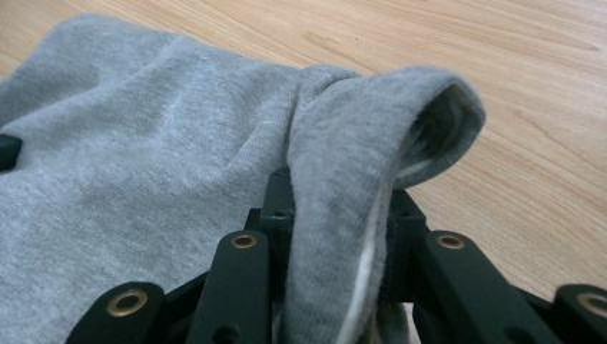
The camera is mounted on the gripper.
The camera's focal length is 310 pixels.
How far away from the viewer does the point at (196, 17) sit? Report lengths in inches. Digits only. 7.6
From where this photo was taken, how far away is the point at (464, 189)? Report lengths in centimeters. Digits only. 13.5
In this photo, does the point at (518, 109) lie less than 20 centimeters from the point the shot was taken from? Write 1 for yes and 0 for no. 1
